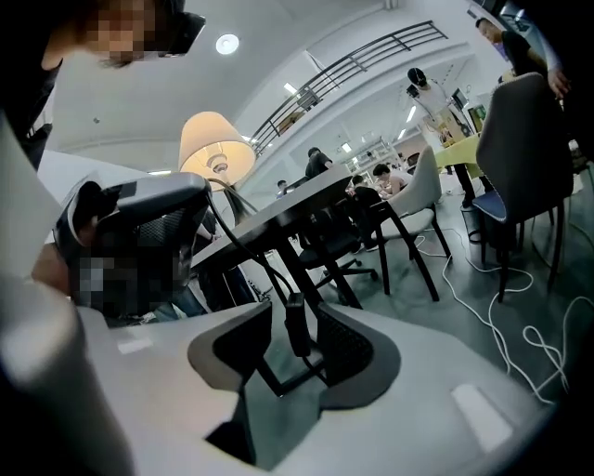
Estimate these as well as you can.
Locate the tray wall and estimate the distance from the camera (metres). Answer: no tray wall in this image
Work out how far the surface at x=387, y=186 is from the camera's viewpoint. Report lengths in metres. Number only. Answer: 1.75
Check whether the distance from the camera to the lit shade is below 0.13 metres. Answer: nope
